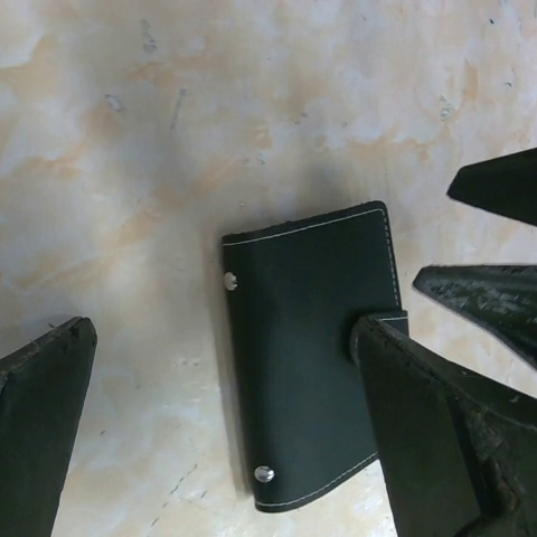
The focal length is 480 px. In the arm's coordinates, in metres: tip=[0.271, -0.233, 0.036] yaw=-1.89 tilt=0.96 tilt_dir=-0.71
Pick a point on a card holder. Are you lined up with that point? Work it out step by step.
Card holder: pixel (311, 279)
Going straight down, the gripper lands at: (188, 322)
Error right in the picture ≈ 0.043 m
Error up in the picture ≈ 0.015 m
Picture right, in the arm's axes = (cos(yaw), sin(yaw)) = (cos(-1.89), sin(-1.89)) = (-0.314, -0.949)
Picture up, in the arm's axes = (-sin(yaw), cos(yaw)) = (0.949, -0.314)
Move = error right × picture right + error up × picture up = 0.043 × (-0.314, -0.949) + 0.015 × (0.949, -0.314) = (0.001, -0.046) m
Target = tip + move = (0.271, -0.233) + (0.001, -0.046) = (0.272, -0.279) m
Distance to move = √(0.001² + (-0.046)²) = 0.046 m
Lined up (within 0.02 m)? 0.046 ≥ 0.02, so no
